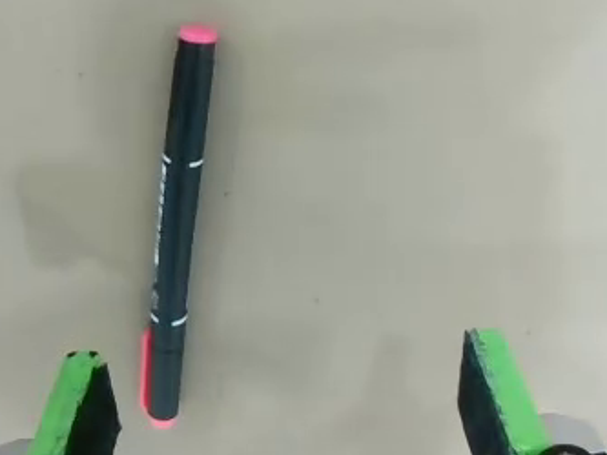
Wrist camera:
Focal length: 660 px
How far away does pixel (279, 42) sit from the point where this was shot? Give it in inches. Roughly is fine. I'd estimate 6 inches.
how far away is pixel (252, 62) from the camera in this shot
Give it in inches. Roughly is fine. The camera is 6 inches from pixel (252, 62).
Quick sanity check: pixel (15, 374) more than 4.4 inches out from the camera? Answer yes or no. Yes.
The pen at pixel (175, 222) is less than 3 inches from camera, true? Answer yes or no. No.
